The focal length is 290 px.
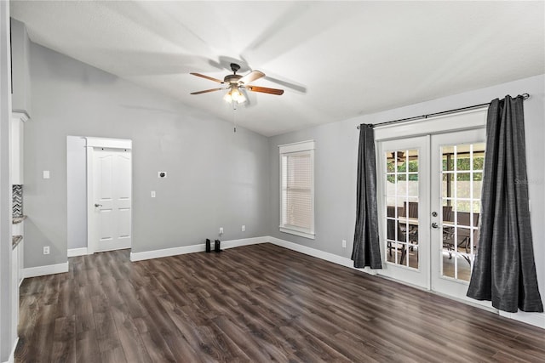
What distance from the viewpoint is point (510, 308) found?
288 cm

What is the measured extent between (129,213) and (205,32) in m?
4.60

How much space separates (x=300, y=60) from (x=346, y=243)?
9.95 ft

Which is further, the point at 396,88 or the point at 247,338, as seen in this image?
the point at 396,88

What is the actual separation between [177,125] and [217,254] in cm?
266

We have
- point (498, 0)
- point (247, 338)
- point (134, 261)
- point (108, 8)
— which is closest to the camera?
point (498, 0)

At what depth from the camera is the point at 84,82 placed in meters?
4.84

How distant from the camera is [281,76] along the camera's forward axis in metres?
3.89

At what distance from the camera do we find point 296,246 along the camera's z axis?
5.98 metres

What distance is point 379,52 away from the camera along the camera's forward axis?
2955 mm

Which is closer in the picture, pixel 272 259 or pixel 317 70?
pixel 317 70

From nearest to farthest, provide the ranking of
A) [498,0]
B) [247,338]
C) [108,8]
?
[498,0]
[247,338]
[108,8]

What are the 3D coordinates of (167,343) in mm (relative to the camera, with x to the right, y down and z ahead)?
(-944, 1452, 2607)

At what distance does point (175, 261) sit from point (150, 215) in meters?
0.99

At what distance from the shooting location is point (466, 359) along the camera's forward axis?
92.9 inches

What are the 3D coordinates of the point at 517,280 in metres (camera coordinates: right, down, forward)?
(2.40, 0.98, 2.85)

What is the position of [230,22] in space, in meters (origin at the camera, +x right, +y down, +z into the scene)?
(-0.42, -1.60, 2.92)

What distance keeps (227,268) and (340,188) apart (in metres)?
2.33

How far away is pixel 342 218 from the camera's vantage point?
4.97 metres

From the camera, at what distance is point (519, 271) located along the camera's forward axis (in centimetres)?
286

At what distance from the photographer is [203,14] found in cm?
288

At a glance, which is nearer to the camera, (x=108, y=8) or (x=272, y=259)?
(x=108, y=8)

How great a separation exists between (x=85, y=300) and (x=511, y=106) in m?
5.24
